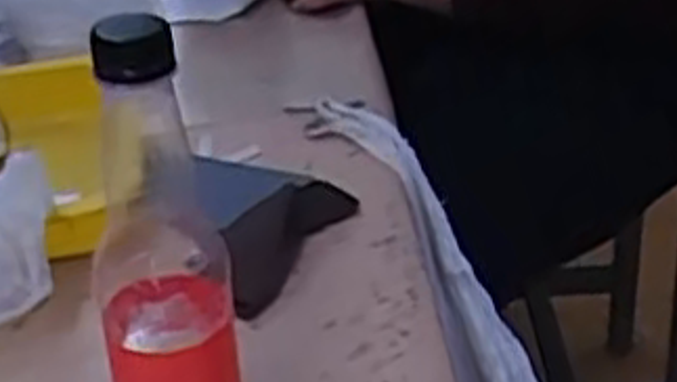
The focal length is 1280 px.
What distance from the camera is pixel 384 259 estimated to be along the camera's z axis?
0.71 m

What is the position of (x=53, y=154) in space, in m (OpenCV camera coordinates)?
(-0.193, -0.025, 0.873)

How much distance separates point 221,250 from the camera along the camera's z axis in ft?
1.79

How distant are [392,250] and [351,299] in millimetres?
49

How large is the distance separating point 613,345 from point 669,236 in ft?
0.57

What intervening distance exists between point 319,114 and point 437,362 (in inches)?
9.67

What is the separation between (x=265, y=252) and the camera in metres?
0.72

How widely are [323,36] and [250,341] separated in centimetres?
45.7

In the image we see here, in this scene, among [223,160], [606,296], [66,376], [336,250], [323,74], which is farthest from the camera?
[606,296]

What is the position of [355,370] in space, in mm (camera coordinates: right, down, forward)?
(8, 89, 633)

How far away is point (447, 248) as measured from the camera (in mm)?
839

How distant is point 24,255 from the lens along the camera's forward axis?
66.4 cm

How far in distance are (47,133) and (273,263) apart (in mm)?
228

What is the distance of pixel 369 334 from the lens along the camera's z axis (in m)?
0.66

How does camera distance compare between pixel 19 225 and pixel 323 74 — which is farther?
pixel 323 74

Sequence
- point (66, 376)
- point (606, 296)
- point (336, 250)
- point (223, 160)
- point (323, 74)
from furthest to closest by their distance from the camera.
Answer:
point (606, 296) > point (323, 74) > point (223, 160) > point (336, 250) > point (66, 376)

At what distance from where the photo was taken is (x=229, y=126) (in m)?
0.84

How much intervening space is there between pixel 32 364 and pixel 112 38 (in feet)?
0.80

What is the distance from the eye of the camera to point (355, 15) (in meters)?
1.08

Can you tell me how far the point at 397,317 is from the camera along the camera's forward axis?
0.67 meters

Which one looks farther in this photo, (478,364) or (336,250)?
(478,364)

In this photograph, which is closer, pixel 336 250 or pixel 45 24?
pixel 336 250

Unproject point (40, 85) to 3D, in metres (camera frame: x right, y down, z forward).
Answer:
(-0.195, -0.070, 0.846)
